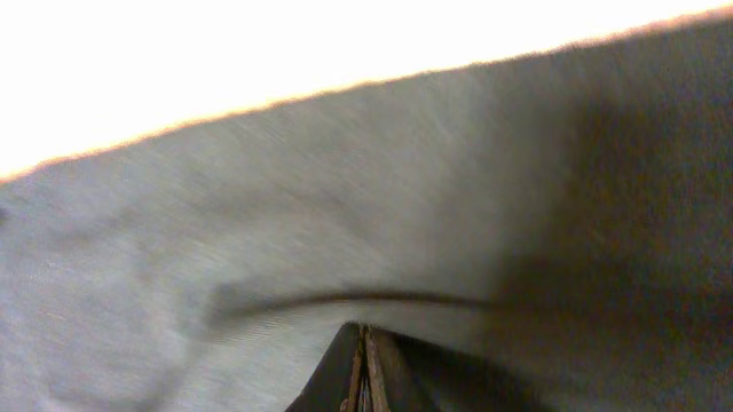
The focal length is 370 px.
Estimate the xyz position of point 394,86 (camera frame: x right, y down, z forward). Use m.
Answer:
(0.008, -0.031, 0.096)

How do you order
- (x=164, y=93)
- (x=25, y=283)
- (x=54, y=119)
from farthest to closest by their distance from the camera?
(x=25, y=283)
(x=54, y=119)
(x=164, y=93)

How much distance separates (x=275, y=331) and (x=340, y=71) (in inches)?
3.42

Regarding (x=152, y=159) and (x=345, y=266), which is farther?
(x=152, y=159)

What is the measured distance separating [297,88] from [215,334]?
97 millimetres

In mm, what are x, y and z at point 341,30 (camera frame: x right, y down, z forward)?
(-6, -47, 100)

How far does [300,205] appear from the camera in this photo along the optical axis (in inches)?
4.51

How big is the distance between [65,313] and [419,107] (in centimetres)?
21.3

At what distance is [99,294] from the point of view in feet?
0.574

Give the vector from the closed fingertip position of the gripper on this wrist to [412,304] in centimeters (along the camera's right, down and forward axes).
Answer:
(1.4, -0.7, 0.8)

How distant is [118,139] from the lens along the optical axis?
0.497ft

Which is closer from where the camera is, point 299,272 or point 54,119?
point 299,272

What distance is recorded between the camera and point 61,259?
18.7 cm

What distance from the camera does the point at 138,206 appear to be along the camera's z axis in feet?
0.499

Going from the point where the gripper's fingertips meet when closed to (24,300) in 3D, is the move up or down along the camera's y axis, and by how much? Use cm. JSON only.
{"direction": "down", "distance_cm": 2.0}

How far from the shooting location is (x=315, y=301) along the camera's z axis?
0.117 m

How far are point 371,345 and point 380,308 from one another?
2.8cm

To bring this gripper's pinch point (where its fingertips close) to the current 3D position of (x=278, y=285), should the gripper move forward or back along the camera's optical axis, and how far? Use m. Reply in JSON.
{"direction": "forward", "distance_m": 0.028}

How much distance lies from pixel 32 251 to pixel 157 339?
0.346 ft

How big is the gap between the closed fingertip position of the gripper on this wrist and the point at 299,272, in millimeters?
34

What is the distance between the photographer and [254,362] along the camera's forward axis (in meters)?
0.133

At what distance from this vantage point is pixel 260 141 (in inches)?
4.67

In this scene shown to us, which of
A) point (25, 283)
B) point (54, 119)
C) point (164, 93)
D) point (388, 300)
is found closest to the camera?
point (388, 300)

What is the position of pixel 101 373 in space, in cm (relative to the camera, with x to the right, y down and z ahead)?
(-13.1, 8.5, 18.4)

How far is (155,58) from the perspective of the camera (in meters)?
0.135
